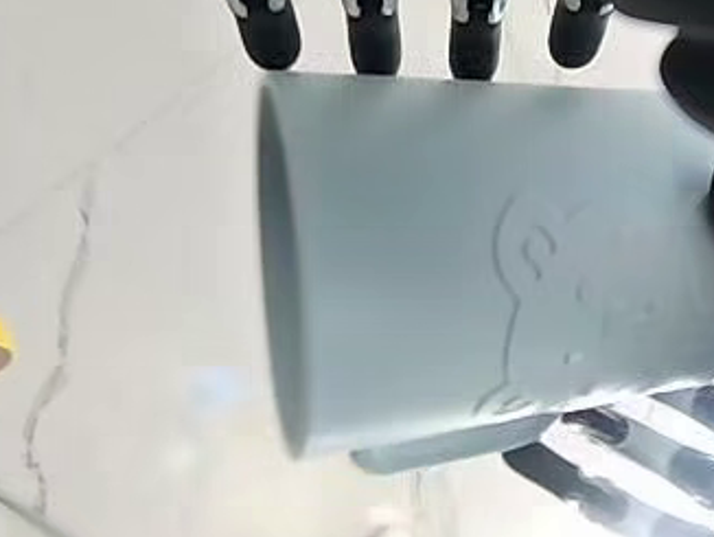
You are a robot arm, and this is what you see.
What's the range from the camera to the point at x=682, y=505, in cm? 18.8
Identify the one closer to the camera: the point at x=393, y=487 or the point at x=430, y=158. point at x=430, y=158
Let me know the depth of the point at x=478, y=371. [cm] 12.2
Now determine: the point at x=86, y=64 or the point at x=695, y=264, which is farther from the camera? point at x=86, y=64
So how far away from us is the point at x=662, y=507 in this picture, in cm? 19.1
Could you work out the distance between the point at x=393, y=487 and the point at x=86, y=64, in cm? 61.1
